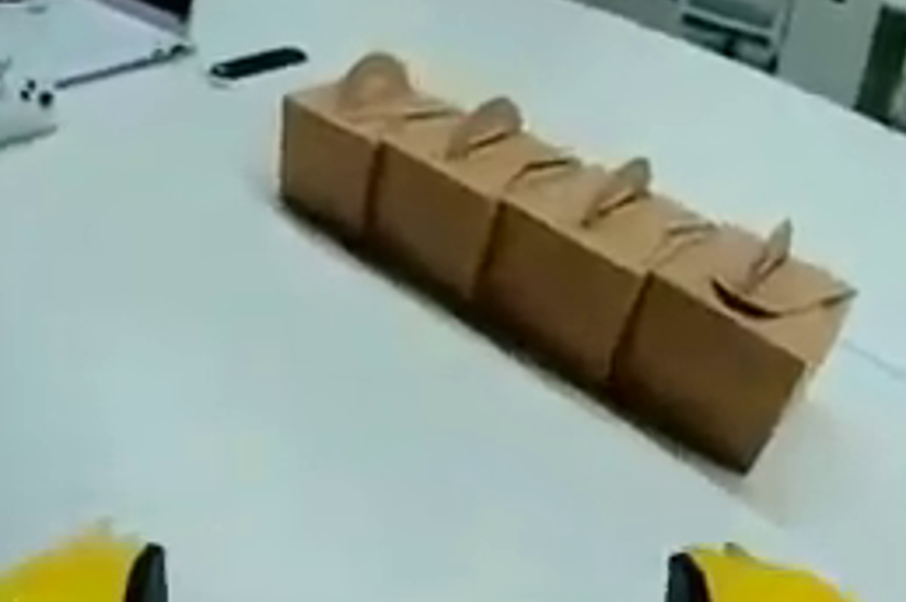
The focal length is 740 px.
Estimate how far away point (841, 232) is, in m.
0.61
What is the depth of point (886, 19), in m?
2.63
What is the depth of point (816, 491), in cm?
34.2
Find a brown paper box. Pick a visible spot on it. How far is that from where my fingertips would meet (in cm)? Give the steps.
Where the fingertips would meet: at (476, 512), depth: about 12.8 cm
Brown paper box: at (449, 169), depth: about 44.3 cm
Forward = object depth - fingertip depth = 44.3 - 12.8 = 31.5 cm
Right of the fingertips: about 0.9 cm
Down from the fingertips: about -8.0 cm
Straight-line distance = sqrt(forward^2 + right^2 + down^2) = sqrt(31.5^2 + 0.9^2 + (-8.0)^2) = 32.5 cm
